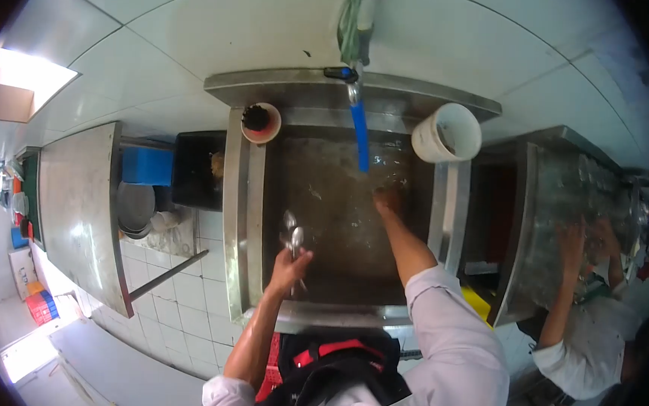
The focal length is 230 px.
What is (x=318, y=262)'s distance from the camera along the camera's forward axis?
75.7 cm

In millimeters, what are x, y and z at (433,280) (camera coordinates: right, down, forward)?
(191, 134, 356)

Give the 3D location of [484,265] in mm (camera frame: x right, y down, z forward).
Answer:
(694, 272, 801)

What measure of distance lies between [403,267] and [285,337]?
1.189ft

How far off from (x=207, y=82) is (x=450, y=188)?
0.58 m

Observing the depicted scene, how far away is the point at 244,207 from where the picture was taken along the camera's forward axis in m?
0.52

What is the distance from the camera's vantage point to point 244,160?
1.660 feet

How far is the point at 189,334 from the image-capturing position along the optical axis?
141.2 cm

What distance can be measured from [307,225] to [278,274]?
0.27m

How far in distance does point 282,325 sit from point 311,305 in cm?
9.7

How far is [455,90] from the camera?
0.34 m

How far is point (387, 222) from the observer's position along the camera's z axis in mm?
585

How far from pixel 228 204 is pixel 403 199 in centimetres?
49.1

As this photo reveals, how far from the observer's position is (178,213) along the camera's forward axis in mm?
1114

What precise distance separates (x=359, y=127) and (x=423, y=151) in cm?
21.4

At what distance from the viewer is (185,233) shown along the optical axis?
1205mm

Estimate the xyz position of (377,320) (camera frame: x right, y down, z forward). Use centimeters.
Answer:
(14.2, 31.3, 55.0)

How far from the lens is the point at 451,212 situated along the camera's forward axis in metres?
0.50
